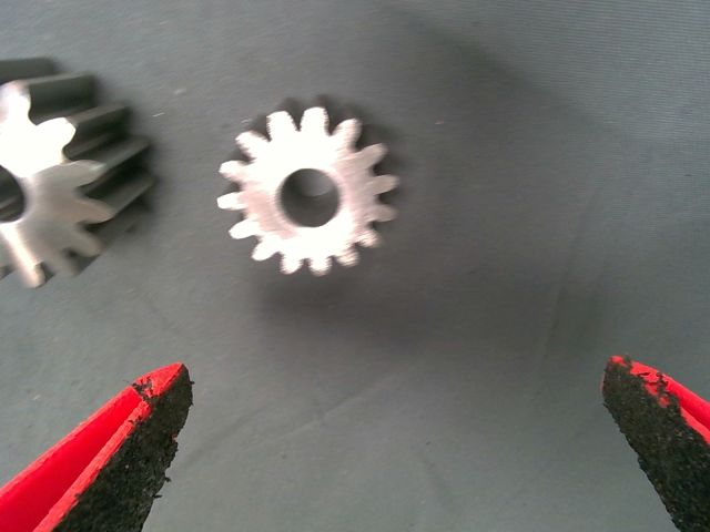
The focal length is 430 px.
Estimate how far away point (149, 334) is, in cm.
14.9
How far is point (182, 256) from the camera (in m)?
0.136
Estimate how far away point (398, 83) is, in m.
0.116
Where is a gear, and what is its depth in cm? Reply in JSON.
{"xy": [294, 149], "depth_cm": 9.8}
